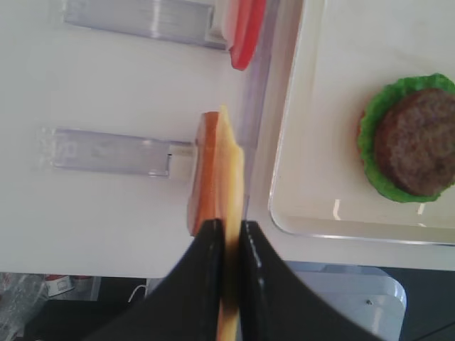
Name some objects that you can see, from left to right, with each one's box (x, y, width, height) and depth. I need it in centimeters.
1. clear plastic holder: [38, 128, 157, 52]; 29.1 cm
2. clear plastic holder: [63, 0, 163, 50]; 29.3 cm
3. red plastic object: [230, 0, 36, 70]; 22.7 cm
4. white tray: [269, 0, 186, 245]; 32.2 cm
5. burger patty with lettuce: [358, 74, 97, 128]; 29.3 cm

